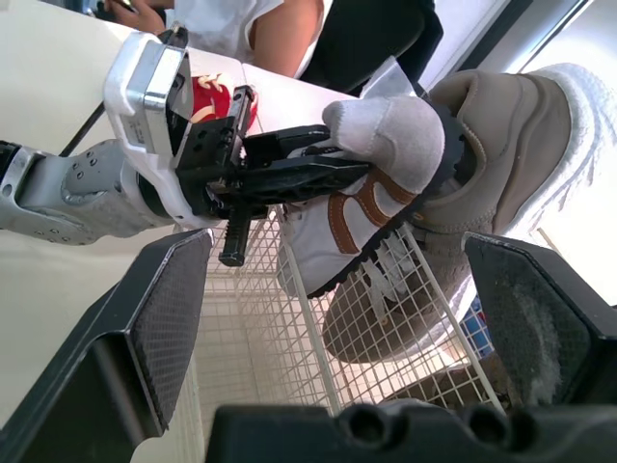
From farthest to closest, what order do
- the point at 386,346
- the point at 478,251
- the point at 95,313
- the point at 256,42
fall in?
1. the point at 256,42
2. the point at 386,346
3. the point at 478,251
4. the point at 95,313

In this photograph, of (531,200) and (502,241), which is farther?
(531,200)

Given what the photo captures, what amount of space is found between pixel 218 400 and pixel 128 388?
0.915ft

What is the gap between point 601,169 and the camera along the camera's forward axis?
0.707 ft

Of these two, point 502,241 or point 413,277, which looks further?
point 413,277

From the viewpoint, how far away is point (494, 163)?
208 mm

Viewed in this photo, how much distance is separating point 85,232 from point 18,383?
113 mm

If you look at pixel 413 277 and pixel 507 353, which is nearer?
pixel 507 353

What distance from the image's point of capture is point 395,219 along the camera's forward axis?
0.707ft

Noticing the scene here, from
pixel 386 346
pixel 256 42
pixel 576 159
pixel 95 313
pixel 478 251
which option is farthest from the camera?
pixel 256 42

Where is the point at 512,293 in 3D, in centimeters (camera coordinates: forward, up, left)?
(7.8, -1.4, -4.4)

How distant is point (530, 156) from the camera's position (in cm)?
20.5

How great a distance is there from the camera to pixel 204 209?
0.219m

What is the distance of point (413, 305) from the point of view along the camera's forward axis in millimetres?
276

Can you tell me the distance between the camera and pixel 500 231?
0.788ft

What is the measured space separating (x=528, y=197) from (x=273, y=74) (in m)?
0.586

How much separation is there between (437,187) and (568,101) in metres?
0.093

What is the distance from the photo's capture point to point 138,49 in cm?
16.3

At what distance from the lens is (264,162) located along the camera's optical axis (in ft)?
0.759

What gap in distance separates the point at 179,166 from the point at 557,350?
0.602 ft

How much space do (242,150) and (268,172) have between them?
0.100 ft

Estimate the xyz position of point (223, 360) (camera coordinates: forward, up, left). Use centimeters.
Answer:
(33.5, -11.8, 7.3)

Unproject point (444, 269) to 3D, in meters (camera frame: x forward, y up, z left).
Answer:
(0.256, -0.029, -0.096)
